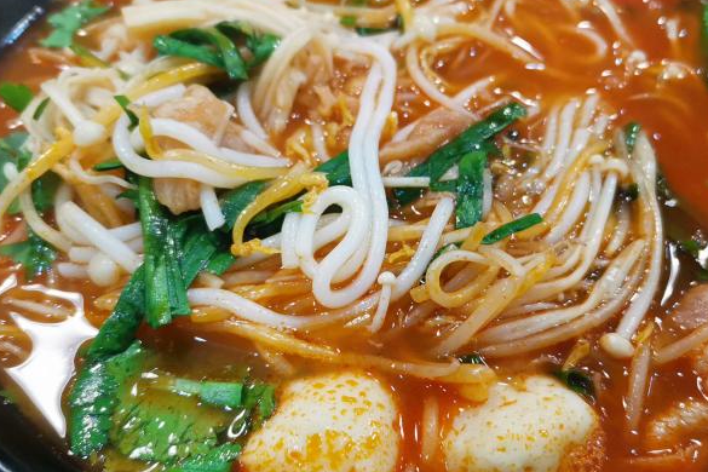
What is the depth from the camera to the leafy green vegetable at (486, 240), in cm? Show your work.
Edge pixels: (434, 258), (541, 216)
Real span across the line of sight ≈ 2.6 cm
Span in the image = √((541 − 434)² + (258 − 216)²) = 115 px
Focal length ≈ 680 px
Depth = focal length × real span ÷ span in the image = 680 × 2.6 ÷ 115 = 15.4 cm
